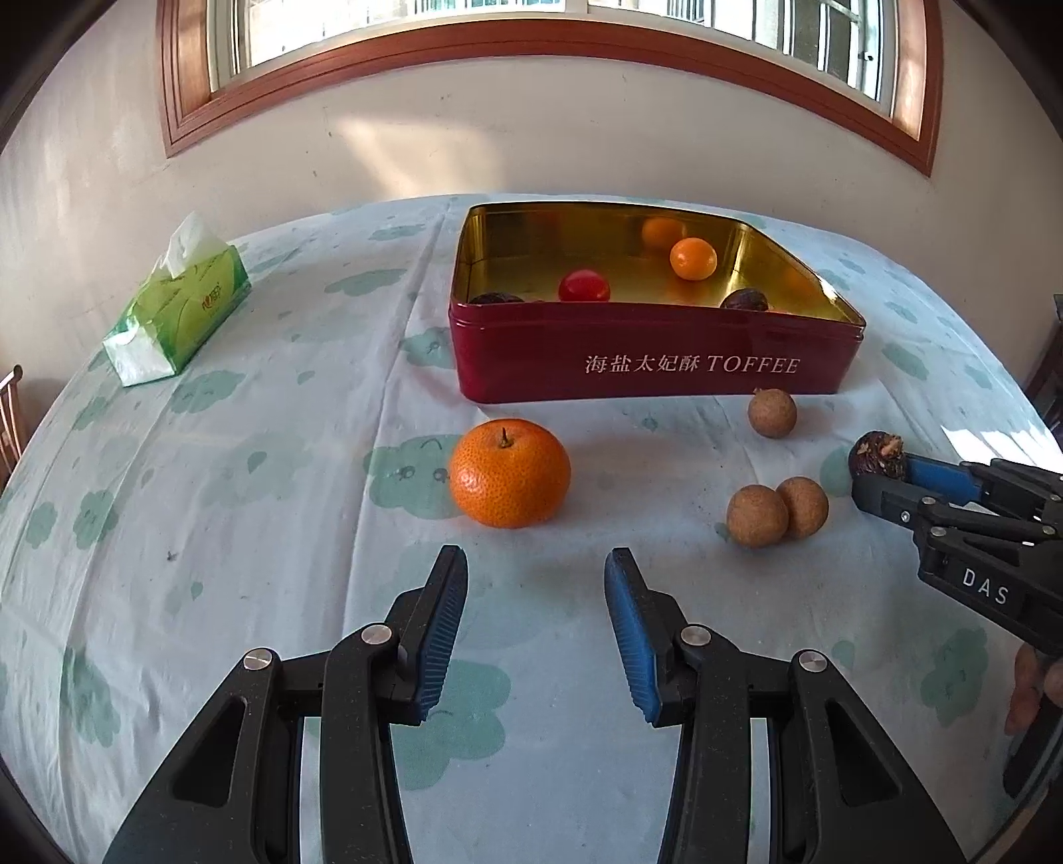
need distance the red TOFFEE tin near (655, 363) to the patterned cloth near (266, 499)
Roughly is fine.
Roughly 0.19 m.
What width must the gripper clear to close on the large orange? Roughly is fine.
0.04 m wide.
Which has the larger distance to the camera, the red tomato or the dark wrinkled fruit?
The red tomato is farther.
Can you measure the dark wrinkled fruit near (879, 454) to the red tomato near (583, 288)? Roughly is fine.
approx 0.19 m
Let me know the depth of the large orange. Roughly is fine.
Roughly 0.13 m from the viewpoint.
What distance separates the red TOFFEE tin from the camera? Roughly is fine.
About 0.18 m from the camera.
